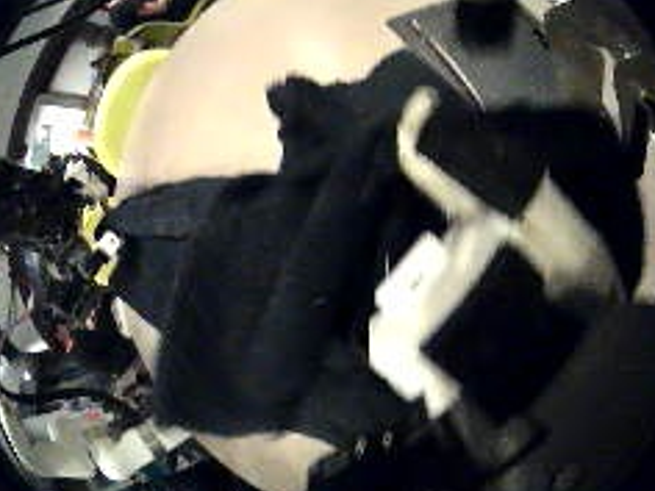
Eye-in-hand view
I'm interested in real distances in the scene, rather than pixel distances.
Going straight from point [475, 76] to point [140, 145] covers 48.3 cm.
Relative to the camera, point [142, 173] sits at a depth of 26.4 cm.
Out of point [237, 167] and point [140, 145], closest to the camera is point [237, 167].
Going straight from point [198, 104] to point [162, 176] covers 11.2 cm.
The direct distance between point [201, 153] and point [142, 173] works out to 19.0 cm.
